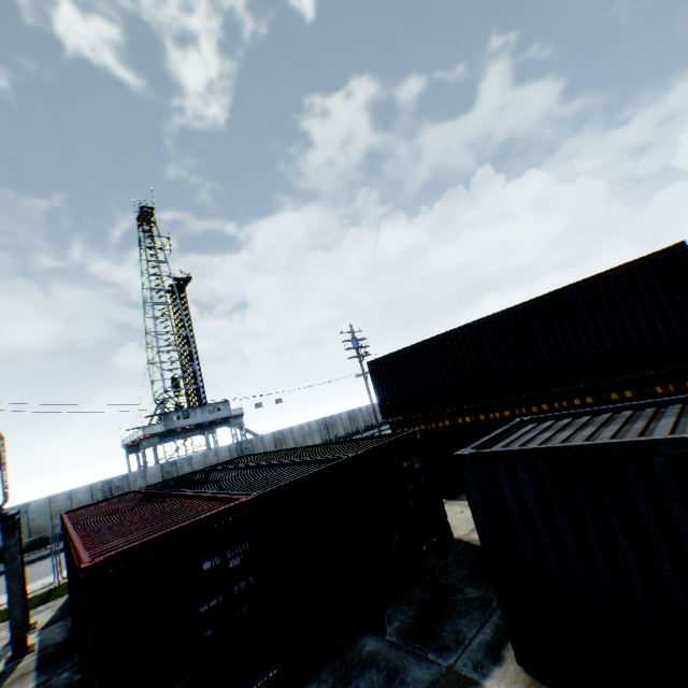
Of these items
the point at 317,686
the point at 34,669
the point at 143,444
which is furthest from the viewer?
the point at 143,444

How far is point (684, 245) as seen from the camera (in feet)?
29.0

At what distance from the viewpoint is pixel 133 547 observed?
16.9 feet

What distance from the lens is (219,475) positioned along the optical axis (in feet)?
41.5

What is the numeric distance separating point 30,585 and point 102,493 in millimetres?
11968

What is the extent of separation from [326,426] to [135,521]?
34.8 metres

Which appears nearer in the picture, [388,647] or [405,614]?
[388,647]

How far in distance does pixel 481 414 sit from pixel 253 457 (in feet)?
35.7

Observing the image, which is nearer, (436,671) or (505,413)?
(436,671)

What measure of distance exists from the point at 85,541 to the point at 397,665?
6.47 metres

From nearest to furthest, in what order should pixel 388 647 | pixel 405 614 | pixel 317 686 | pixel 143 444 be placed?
1. pixel 317 686
2. pixel 388 647
3. pixel 405 614
4. pixel 143 444

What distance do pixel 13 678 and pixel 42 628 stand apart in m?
2.99

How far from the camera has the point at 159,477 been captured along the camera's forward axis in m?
29.6

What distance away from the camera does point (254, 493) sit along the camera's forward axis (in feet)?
21.9

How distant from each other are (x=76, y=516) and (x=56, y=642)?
11.7ft

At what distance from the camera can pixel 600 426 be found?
5.30 m

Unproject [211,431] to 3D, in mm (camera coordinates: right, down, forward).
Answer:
(-18151, 11978, 47031)

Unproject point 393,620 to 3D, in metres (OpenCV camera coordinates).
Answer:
(0.96, 5.34, 6.64)

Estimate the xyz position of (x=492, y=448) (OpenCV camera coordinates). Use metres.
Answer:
(2.44, 1.72, 5.63)

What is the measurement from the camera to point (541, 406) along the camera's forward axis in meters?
10.6

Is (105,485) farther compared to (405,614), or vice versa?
(105,485)

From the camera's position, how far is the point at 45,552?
74.6 feet

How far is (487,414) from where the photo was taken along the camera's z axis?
11.9 meters
